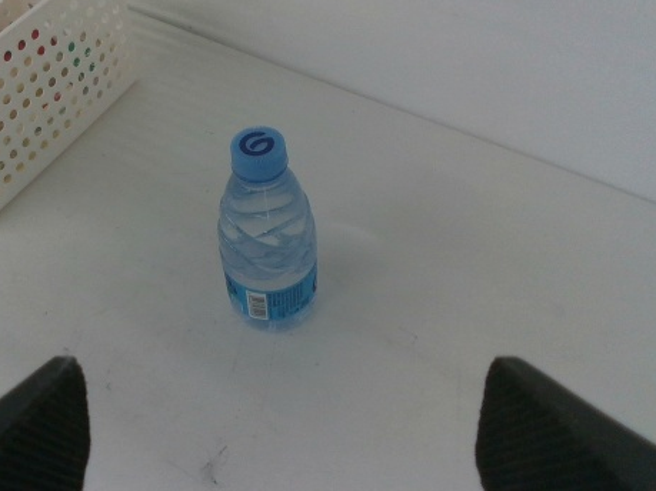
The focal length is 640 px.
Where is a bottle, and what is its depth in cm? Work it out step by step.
Position in the image: (266, 226)
Opposite edges: (219, 234), (313, 223)
Size in pixels = sqrt((313 - 219)^2 + (234 - 223)^2) = 95 px
True size: about 5.9 cm
Depth = focal length * true size / size in pixels = 640 * 5.9 / 95 = 39.7 cm
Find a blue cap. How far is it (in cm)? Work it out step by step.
Position in the image: (256, 147)
Opposite edges: (256, 128), (261, 182)
Size in pixels = sqrt((261 - 256)^2 + (182 - 128)^2) = 54 px
True size: about 3.0 cm
Depth = focal length * true size / size in pixels = 640 * 3.0 / 54 = 35.6 cm
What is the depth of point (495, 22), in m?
0.499
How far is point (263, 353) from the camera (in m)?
0.460
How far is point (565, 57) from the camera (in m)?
0.486
